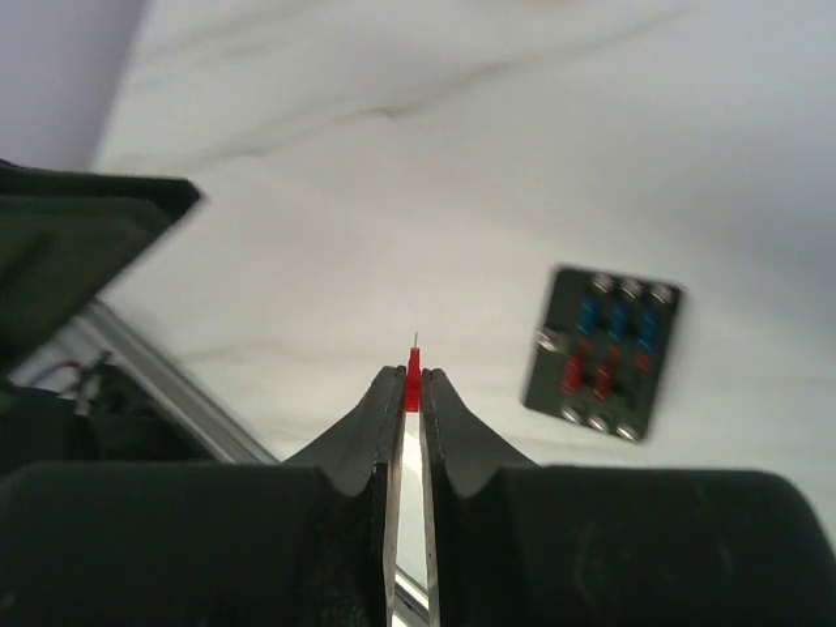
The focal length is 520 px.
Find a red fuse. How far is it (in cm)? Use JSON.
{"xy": [572, 375], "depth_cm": 28.0}
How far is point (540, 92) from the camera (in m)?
0.315
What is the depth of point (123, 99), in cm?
56.2
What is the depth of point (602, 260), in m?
0.288
